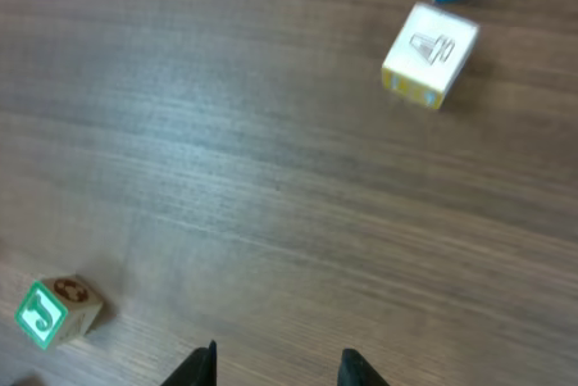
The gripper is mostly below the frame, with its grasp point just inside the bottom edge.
Input: Determine how far the end effector tips are from the green-faced wooden cube at (59, 308). Report lengths in millimeters. A rough figure will do. Return JSON.
Output: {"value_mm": 184}
